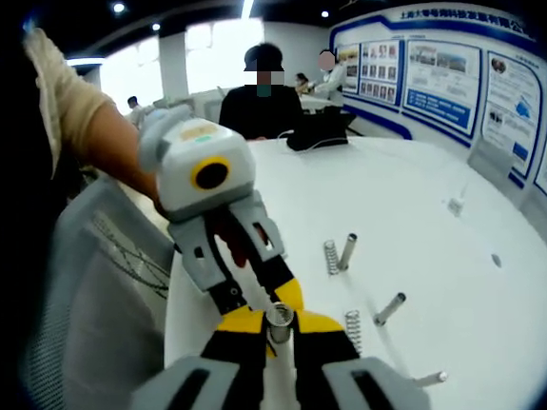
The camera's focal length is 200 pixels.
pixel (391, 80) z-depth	2.167m
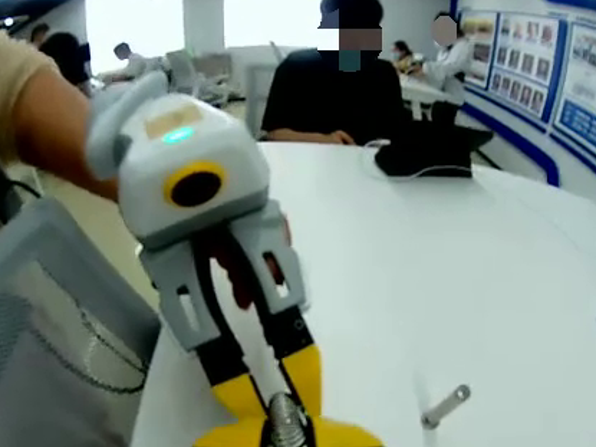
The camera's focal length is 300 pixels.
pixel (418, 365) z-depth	0.232m
